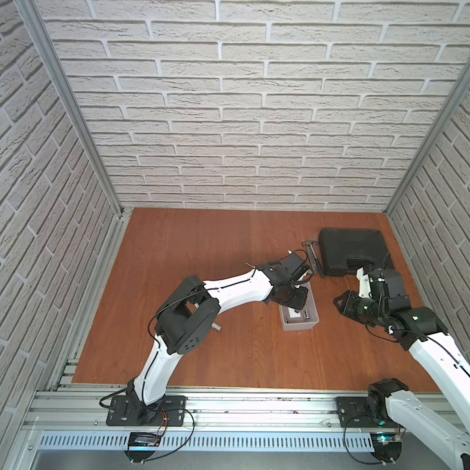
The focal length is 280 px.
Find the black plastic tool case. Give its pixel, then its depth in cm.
(338, 246), 105.2 cm
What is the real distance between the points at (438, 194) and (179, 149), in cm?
92.0
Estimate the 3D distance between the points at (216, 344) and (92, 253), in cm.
58.4
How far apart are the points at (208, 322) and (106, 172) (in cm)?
85.8
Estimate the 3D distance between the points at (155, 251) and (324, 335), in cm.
67.3
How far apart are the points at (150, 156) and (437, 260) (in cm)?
108.2
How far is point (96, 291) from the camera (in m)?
1.01
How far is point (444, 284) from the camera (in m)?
0.93
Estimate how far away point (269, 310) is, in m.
0.94
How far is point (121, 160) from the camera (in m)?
1.08
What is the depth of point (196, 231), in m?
1.17
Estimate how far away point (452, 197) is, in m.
0.90
